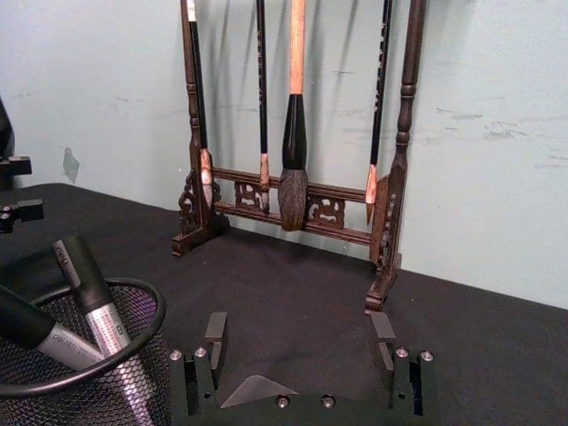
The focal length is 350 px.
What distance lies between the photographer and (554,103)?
29.1 centimetres

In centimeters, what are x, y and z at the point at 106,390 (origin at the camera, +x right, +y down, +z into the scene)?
(-8.1, 8.2, 15.9)

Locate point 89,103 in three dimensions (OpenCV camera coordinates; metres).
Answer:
(-0.355, -0.203, 0.640)

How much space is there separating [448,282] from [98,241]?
454mm

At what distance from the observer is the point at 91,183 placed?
0.72m

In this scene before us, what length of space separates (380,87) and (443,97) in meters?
0.08

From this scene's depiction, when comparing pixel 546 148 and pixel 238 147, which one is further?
pixel 238 147

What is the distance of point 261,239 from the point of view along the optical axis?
490mm

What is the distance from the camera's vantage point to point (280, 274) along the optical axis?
0.40 m

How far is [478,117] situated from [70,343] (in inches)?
14.32

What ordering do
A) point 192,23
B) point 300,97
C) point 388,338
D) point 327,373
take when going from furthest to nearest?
point 192,23
point 300,97
point 327,373
point 388,338

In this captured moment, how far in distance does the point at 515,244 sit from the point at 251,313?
0.27 metres

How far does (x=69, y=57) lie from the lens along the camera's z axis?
0.63 m

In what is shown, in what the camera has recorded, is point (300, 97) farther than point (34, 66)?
No

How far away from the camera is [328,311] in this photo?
13.27 inches

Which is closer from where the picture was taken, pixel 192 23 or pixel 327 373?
pixel 327 373

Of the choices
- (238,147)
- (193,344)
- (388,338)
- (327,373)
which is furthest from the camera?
(238,147)

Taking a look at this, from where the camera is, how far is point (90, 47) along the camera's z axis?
0.59m

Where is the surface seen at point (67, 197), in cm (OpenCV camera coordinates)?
(-42.0, -3.1, 68.2)

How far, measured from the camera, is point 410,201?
0.38 metres

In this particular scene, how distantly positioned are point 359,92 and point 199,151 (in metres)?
0.20

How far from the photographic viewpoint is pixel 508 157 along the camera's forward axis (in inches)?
12.64

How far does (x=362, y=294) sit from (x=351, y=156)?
154 mm
